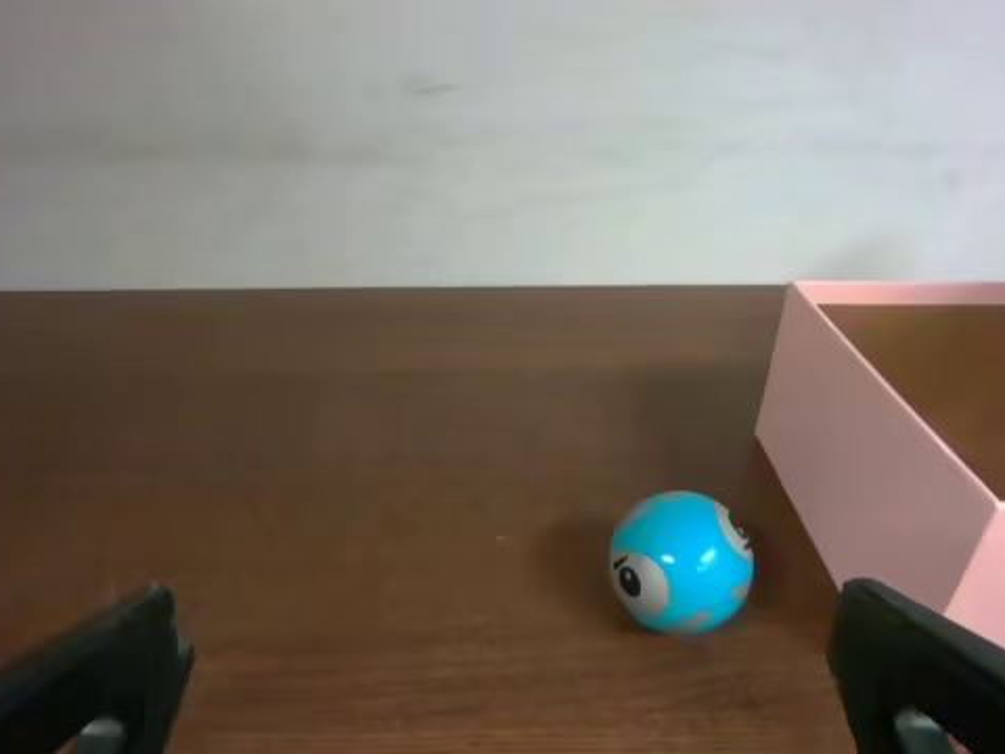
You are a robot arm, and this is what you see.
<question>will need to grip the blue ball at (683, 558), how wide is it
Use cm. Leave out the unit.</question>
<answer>5.6</answer>
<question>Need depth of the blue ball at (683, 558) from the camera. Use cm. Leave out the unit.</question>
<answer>26.5</answer>
